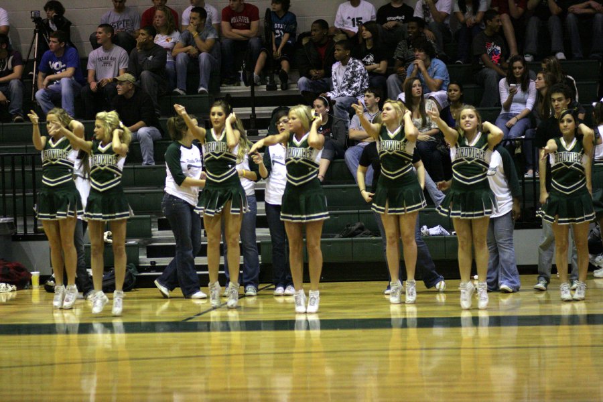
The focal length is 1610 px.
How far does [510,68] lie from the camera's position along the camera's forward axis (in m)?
17.8

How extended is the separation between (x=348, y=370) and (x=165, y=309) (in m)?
4.68

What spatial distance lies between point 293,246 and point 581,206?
2133mm

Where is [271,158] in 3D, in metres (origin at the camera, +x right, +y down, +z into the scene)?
(-0.25, -0.36, 13.80)

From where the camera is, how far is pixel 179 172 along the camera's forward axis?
13172mm

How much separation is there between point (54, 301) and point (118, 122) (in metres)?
1.58

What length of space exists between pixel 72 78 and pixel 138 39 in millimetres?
1051

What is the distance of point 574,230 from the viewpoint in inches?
475

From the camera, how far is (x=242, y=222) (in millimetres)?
13406

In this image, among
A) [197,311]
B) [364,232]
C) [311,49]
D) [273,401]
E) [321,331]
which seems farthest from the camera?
[311,49]

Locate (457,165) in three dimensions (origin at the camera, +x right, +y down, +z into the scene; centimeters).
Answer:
(112, -26, 1163)

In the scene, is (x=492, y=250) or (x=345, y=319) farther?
(x=492, y=250)

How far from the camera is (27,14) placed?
23.3 m

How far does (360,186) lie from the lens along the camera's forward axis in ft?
41.8

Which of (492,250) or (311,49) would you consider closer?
(492,250)

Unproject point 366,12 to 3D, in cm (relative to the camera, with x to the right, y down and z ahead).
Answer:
(85, -247, 2112)

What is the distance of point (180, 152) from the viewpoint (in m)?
13.3

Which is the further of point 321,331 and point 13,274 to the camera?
point 13,274

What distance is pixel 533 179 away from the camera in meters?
16.1

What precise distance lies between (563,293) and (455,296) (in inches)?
50.1

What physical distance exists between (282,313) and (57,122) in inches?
91.7

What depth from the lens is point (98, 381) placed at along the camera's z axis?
304 inches

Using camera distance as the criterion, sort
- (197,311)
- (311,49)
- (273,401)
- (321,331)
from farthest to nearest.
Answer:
1. (311,49)
2. (197,311)
3. (321,331)
4. (273,401)
